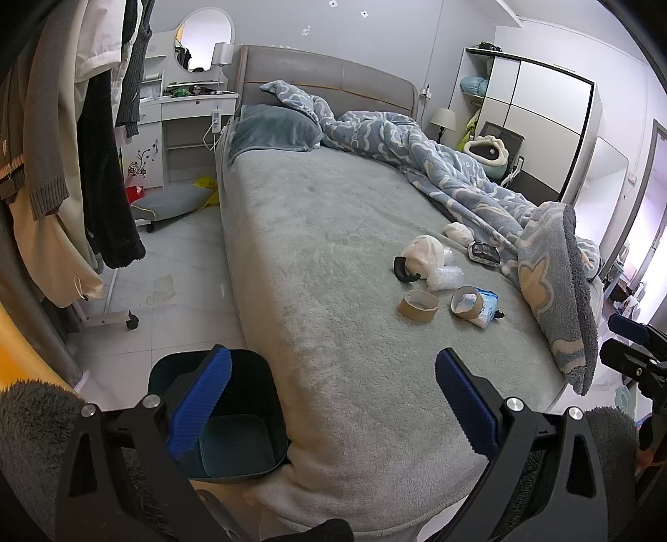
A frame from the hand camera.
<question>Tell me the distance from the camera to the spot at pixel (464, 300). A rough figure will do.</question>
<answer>14 inches</answer>
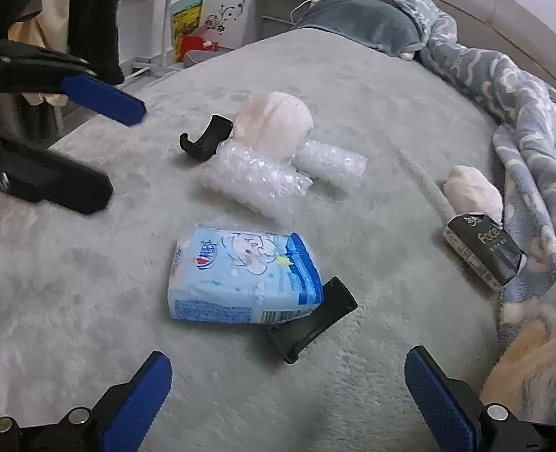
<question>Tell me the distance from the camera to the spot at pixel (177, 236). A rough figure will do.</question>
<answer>7 inches</answer>
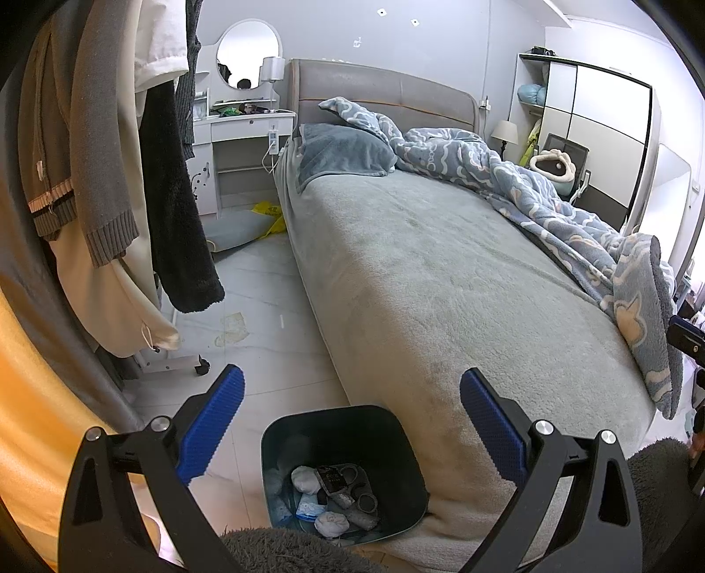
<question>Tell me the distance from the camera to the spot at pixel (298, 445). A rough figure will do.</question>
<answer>18 inches</answer>
